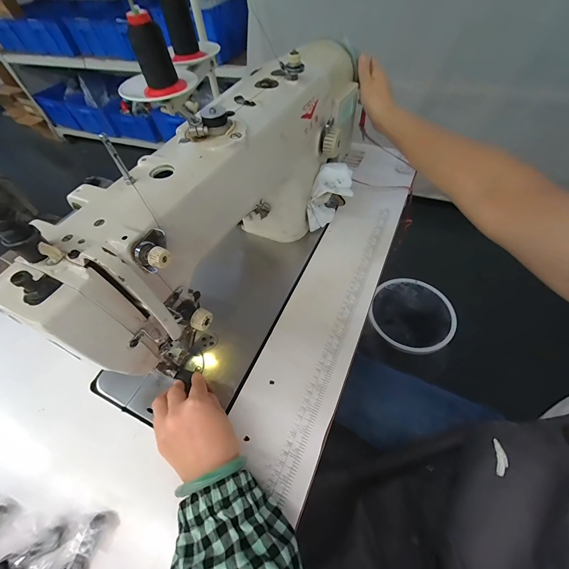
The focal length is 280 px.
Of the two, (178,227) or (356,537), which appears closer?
(178,227)

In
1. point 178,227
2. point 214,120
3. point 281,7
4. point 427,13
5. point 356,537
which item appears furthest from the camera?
point 281,7

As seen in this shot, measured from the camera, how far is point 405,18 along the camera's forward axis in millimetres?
669

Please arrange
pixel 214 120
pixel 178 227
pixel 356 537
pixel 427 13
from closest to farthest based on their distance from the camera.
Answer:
1. pixel 178 227
2. pixel 214 120
3. pixel 356 537
4. pixel 427 13

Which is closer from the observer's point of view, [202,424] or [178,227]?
[178,227]

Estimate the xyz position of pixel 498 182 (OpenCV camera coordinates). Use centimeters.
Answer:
(23.3, -11.1, 30.2)

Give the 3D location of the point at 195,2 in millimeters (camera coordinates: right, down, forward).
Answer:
(-156, -494, 485)

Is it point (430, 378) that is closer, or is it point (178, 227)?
point (178, 227)

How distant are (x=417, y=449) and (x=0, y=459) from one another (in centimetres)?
54.5

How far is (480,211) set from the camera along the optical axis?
1.042 feet

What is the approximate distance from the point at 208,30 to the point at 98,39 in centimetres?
62.4

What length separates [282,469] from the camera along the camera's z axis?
296 mm

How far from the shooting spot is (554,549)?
19.9 centimetres

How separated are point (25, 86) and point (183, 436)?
2.375m

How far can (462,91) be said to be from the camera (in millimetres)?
1047

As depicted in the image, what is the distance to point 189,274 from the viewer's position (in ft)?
0.850

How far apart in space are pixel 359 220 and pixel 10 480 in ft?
1.905

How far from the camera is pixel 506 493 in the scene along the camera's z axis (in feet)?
0.808

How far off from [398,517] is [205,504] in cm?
29.7

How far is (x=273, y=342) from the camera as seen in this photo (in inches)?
14.93

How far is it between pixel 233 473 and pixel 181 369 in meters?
0.150

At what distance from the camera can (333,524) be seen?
0.447 m

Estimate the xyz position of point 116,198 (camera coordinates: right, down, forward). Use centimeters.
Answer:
(-13.6, -7.0, 22.5)
